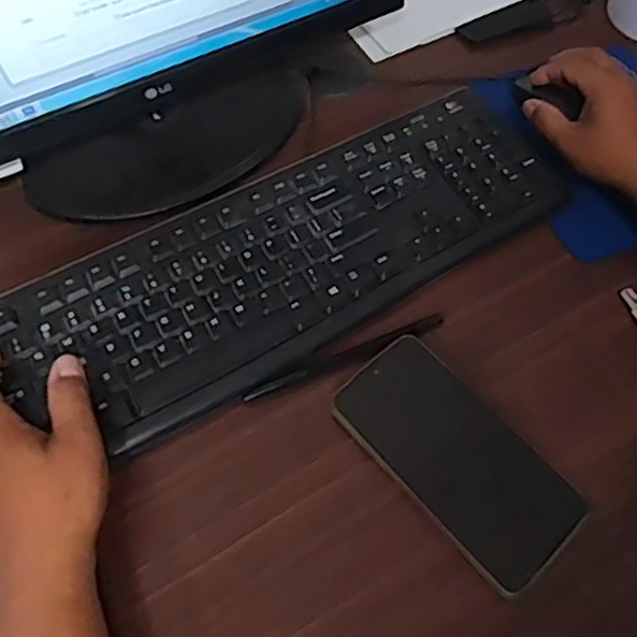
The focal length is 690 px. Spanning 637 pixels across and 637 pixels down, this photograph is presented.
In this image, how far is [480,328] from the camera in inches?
19.70

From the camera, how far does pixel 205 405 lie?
48.6 cm

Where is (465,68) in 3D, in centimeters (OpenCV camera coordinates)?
(14.1, -24.0, 63.0)

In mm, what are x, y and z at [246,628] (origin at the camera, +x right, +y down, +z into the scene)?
(-39, 176, 429)

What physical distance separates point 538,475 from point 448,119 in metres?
0.31

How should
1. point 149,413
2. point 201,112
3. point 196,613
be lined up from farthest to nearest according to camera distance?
1. point 201,112
2. point 149,413
3. point 196,613

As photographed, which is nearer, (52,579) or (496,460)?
(52,579)

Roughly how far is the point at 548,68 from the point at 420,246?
0.671ft

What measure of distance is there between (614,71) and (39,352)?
1.572 feet

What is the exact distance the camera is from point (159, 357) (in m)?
0.49

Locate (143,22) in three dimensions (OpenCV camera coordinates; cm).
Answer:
(-12.1, -20.7, 48.1)

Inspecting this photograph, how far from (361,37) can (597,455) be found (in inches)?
17.82

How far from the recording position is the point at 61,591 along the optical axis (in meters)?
0.39

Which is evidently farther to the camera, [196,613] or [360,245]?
[360,245]

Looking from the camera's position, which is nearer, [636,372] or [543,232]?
[636,372]

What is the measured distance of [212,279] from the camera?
51.6 cm

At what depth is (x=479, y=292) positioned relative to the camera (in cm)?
50.9

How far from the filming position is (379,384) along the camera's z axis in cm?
47.0

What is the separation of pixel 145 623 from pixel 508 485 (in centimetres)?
22.4

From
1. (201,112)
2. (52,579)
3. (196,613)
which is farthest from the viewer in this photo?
(201,112)

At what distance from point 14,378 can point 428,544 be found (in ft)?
0.95

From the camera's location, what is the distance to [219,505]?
1.524 feet

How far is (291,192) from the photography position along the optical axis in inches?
21.60
